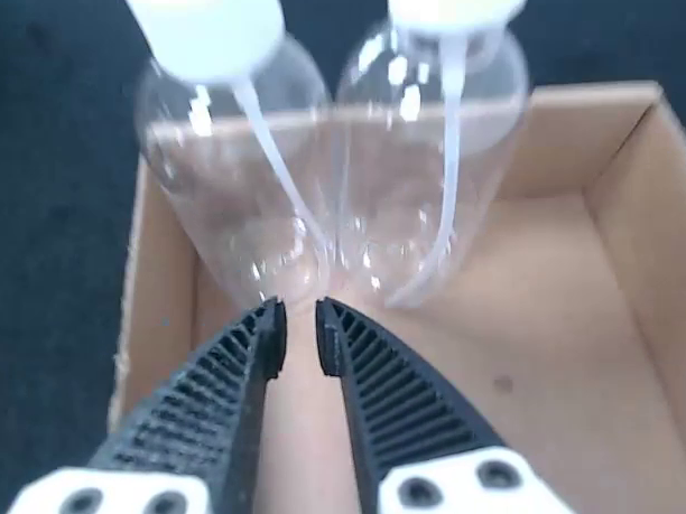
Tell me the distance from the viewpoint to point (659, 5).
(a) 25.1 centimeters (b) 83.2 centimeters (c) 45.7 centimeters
(a)
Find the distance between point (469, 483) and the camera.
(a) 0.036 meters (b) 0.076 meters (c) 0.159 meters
(b)
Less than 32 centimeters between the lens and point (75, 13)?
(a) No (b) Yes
(b)
